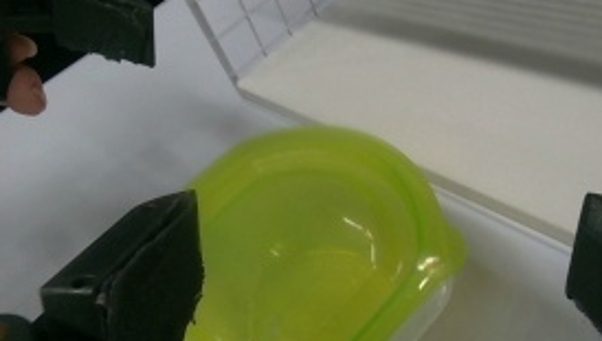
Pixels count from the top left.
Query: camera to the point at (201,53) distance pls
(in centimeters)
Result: Roughly 39.1 cm from the viewpoint.
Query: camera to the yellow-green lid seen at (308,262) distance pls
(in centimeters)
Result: Roughly 17.9 cm from the viewpoint.
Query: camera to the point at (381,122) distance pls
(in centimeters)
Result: Roughly 24.6 cm from the viewpoint.
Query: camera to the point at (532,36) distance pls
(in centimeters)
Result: Roughly 25.1 cm from the viewpoint.
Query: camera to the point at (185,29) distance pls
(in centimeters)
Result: Roughly 43.2 cm from the viewpoint.
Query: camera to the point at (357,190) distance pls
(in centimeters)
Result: Roughly 16.8 cm from the viewpoint.
